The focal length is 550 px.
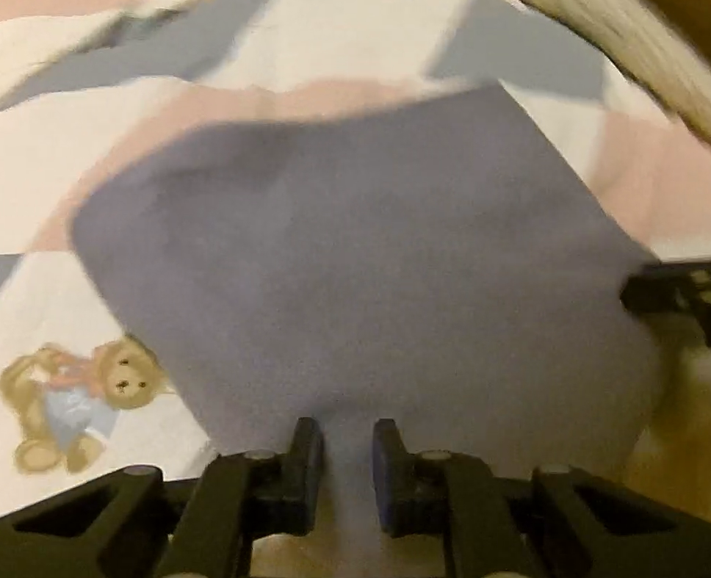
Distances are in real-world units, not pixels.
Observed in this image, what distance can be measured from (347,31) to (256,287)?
8.84 inches

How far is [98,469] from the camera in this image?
0.182 m

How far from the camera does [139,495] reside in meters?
0.083

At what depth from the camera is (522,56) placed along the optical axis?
0.353 metres

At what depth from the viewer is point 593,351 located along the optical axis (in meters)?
0.210

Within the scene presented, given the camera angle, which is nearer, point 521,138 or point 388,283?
point 388,283

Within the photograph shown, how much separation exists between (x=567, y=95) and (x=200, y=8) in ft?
0.878

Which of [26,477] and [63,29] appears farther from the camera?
[63,29]

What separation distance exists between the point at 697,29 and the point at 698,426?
0.294 m

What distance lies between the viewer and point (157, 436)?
193 mm

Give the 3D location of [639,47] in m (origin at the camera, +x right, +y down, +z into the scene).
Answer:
(0.223, -0.190, 0.357)

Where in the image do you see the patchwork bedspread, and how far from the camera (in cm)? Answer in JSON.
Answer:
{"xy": [12, 153], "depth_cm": 25.1}

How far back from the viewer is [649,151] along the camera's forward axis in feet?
1.125

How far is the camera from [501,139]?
263 millimetres

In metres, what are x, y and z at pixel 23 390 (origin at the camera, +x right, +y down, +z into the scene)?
(-0.133, 0.040, 0.189)

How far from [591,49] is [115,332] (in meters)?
0.404

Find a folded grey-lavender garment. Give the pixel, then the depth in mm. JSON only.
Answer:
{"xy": [358, 256], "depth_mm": 215}

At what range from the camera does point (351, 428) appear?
17.0 cm
